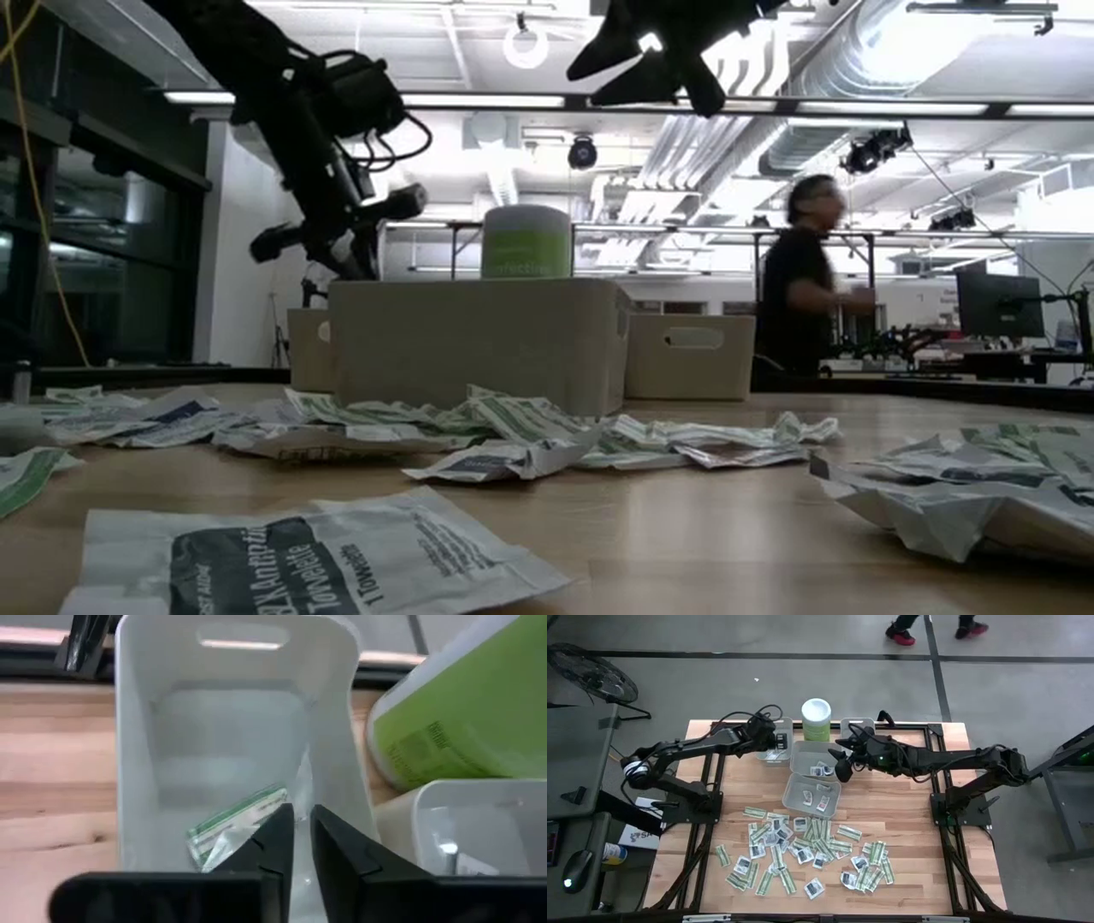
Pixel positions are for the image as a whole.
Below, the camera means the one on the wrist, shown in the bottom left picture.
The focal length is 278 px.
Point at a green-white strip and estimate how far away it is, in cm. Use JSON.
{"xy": [242, 814], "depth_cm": 20.2}
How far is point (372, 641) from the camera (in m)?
0.282
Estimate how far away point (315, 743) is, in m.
0.230
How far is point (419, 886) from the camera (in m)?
0.038
